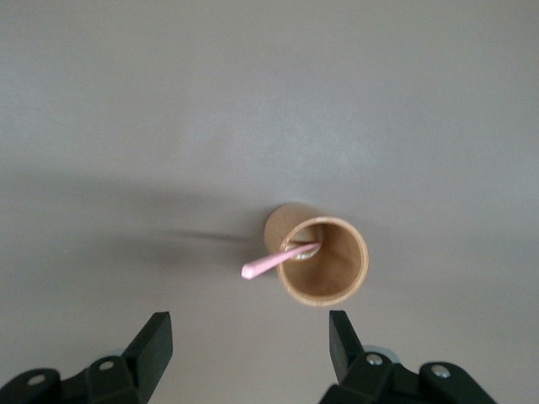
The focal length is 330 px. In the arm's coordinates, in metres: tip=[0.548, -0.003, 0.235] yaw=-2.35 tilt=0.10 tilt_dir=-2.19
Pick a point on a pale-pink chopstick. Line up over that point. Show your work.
Pale-pink chopstick: at (251, 269)
Spot straight below the gripper: (242, 234)
Error right in the picture ~ 0.002 m
Error up in the picture ~ 0.012 m, ignoring height (the point only appears below the landing spot because of the viewpoint)
Picture right, in the arm's axes = (cos(yaw), sin(yaw)) = (cos(-2.35), sin(-2.35)) = (-0.703, -0.711)
Picture up, in the arm's axes = (-sin(yaw), cos(yaw)) = (0.711, -0.703)
Move = error right * picture right + error up * picture up = 0.002 * (-0.703, -0.711) + 0.012 * (0.711, -0.703) = (0.007, -0.010) m
Goal = tip + move = (0.548, -0.003) + (0.007, -0.010) = (0.555, -0.013) m
Length of the move = sqrt(0.007**2 + (-0.010)**2) = 0.012 m
Lined up before moving (within 0.02 m)? 0.012 < 0.02, so yes
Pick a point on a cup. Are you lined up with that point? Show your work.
Cup: at (324, 275)
Spot straight below the gripper: (242, 234)
Error right in the picture ~ 0.083 m
Error up in the picture ~ -0.034 m
Picture right, in the arm's axes = (cos(yaw), sin(yaw)) = (cos(-2.35), sin(-2.35)) = (-0.703, -0.711)
Picture up, in the arm's axes = (-sin(yaw), cos(yaw)) = (0.711, -0.703)
Move = error right * picture right + error up * picture up = 0.083 * (-0.703, -0.711) + (-0.034) * (0.711, -0.703) = (-0.083, -0.035) m
Goal = tip + move = (0.548, -0.003) + (-0.083, -0.035) = (0.465, -0.038) m
Length of the move = sqrt((-0.083)**2 + (-0.035)**2) = 0.090 m
Lined up (within 0.02 m)? 0.090 >= 0.02, so no
